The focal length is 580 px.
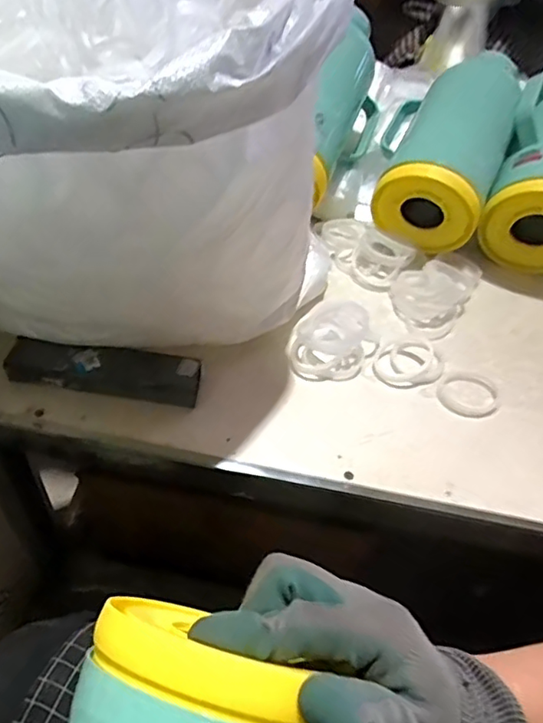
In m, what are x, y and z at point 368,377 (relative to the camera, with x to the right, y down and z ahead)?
(0.109, 0.020, 0.676)

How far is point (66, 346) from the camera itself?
60.2cm

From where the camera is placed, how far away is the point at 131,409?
1.978 feet

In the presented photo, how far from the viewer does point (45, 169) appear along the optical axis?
40.0 centimetres

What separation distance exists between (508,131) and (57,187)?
0.657 metres

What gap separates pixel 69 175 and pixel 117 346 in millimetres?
226

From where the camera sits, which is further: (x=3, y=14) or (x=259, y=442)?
(x=259, y=442)

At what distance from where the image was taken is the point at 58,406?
591 millimetres

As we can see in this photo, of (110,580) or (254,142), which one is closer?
(254,142)

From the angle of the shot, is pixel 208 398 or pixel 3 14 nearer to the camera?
pixel 3 14

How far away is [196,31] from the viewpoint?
41.6 cm

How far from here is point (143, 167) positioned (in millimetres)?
396

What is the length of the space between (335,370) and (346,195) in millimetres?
328

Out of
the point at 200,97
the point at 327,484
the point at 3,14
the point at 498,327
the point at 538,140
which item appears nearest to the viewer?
the point at 200,97

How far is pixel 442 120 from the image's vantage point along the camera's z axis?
2.651 ft

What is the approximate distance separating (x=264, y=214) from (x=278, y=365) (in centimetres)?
19.7

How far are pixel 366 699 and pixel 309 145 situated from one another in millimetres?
452

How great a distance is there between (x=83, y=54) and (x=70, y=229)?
0.117 metres

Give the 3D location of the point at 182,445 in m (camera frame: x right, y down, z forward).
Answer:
(-0.091, 0.086, 0.578)

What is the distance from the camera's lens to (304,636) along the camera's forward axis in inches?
9.99

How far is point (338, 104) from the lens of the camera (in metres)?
0.794

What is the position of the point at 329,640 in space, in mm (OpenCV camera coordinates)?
(26, 127, 257)

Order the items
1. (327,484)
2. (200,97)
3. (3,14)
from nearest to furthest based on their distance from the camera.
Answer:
1. (200,97)
2. (3,14)
3. (327,484)
